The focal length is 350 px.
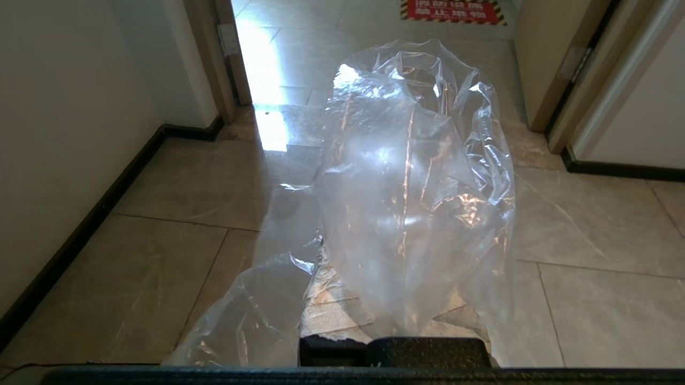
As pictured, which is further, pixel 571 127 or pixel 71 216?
pixel 571 127

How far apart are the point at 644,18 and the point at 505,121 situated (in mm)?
496

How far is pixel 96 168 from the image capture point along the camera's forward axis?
3.113 ft

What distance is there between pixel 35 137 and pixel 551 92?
4.688 feet

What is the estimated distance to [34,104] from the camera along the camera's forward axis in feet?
2.51

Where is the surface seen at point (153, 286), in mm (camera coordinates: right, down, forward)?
(-457, 223, 840)

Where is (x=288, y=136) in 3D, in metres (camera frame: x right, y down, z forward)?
(-0.192, -0.209, 1.239)

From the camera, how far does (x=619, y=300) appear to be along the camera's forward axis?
0.81 m

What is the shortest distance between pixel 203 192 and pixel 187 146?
0.815ft

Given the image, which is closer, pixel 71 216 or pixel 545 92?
pixel 71 216

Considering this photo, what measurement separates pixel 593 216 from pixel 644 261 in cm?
15.8

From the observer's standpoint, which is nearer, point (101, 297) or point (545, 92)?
point (101, 297)

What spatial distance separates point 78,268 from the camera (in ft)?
2.87

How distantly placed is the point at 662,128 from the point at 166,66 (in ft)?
4.76

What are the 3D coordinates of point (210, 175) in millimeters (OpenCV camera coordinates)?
(-417, -61, 1103)

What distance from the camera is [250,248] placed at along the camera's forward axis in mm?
912

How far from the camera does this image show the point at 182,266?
877mm

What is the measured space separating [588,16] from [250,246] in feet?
3.68

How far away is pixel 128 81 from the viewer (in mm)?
1023

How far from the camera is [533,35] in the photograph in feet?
4.55

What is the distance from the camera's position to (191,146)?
120.0cm
